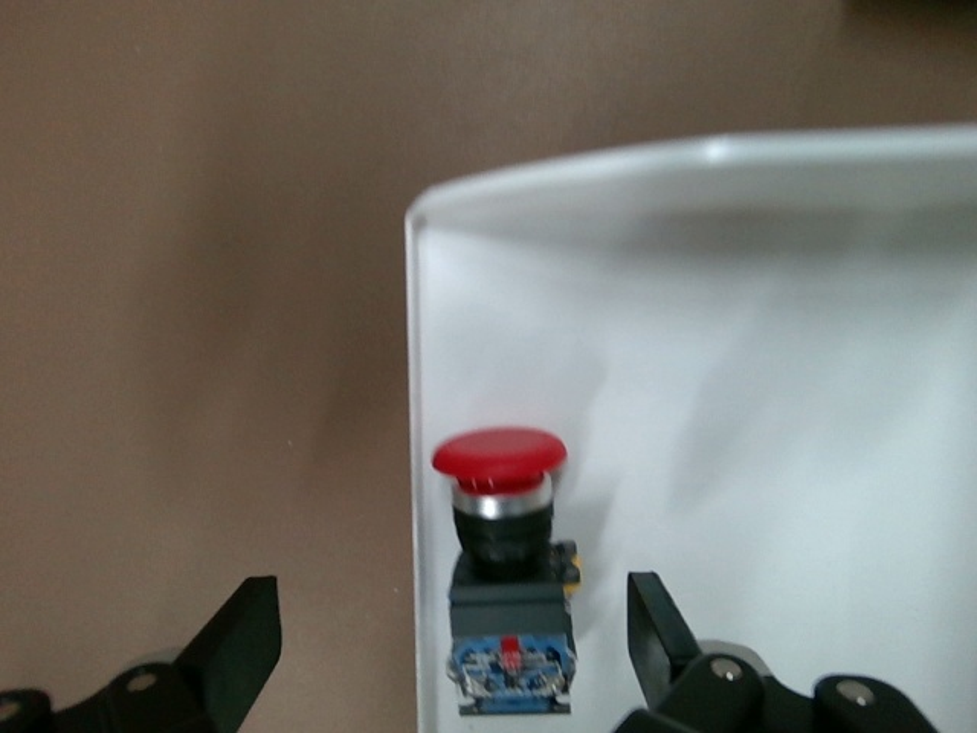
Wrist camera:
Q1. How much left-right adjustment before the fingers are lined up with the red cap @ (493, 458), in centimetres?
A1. 1.2 cm to the right

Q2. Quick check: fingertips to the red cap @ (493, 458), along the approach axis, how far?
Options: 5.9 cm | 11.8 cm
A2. 5.9 cm

